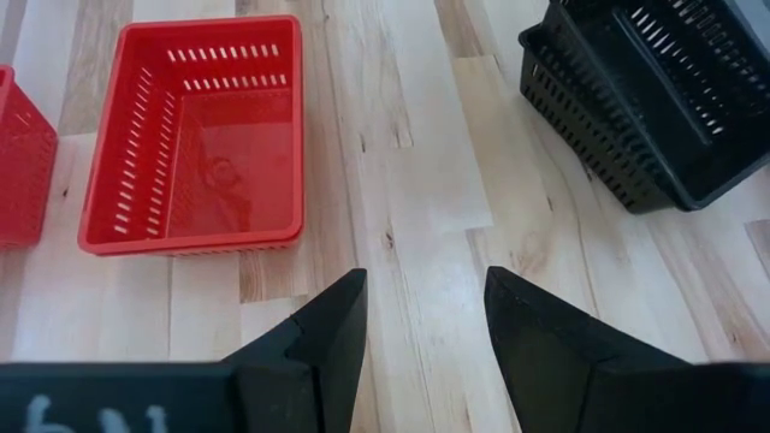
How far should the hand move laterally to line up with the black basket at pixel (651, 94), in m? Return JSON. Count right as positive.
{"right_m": 0.198}

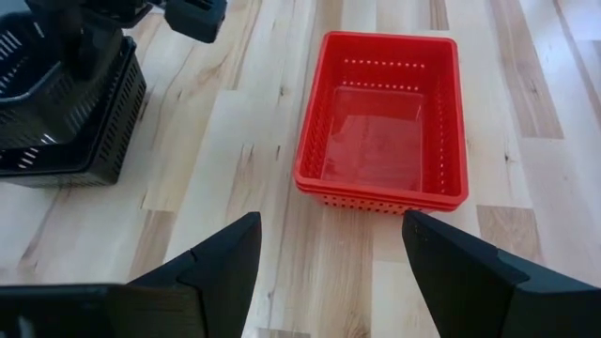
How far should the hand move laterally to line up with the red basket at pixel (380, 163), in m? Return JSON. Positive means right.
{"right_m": 0.062}

